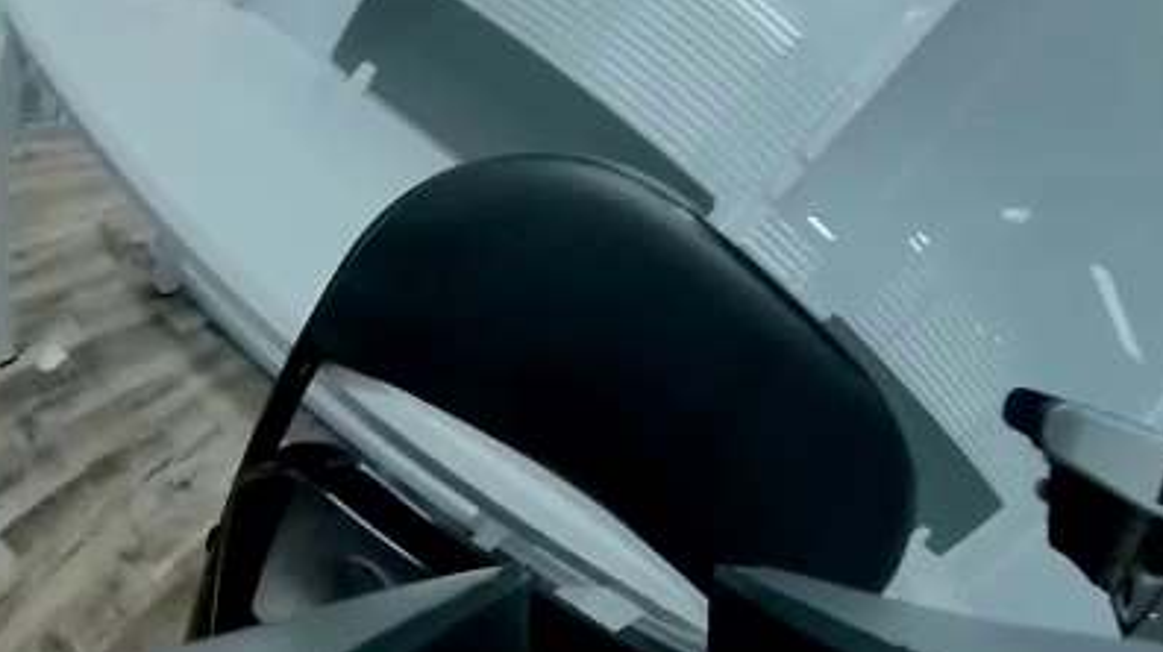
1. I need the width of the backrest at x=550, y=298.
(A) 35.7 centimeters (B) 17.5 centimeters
B
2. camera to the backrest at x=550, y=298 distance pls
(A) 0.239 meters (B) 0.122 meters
A
